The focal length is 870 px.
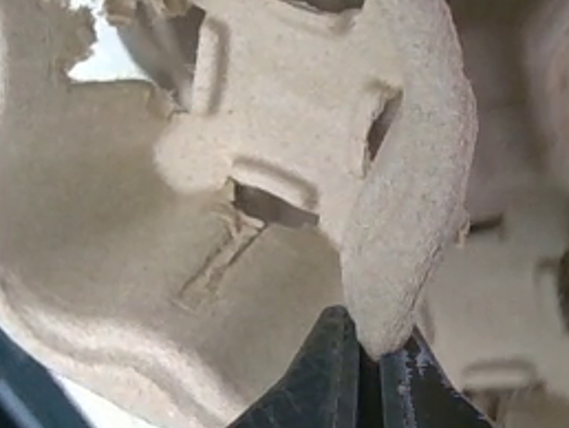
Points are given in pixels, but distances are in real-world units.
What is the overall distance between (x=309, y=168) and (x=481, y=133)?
48 millimetres

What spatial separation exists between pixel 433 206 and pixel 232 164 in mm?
74

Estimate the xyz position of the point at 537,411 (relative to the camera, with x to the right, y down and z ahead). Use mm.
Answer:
(64, 50, 212)

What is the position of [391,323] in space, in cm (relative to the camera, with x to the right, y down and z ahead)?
(1.5, 1.5, 11.9)

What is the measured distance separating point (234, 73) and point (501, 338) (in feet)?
0.31

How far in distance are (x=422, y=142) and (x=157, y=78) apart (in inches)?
3.41

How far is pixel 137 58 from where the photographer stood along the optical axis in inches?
7.27

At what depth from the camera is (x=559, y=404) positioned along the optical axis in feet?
0.69

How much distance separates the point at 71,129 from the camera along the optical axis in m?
0.17

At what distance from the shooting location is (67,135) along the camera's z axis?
0.17m

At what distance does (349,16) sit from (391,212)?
4.7cm

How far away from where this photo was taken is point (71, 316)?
0.524ft

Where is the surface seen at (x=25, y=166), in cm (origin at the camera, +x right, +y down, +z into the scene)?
(-4.7, -0.9, 16.4)

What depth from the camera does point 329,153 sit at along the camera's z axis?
0.17m

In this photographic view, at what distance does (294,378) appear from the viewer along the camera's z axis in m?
0.11

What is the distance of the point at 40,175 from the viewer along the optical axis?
0.546 ft

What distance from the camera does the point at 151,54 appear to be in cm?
18.3
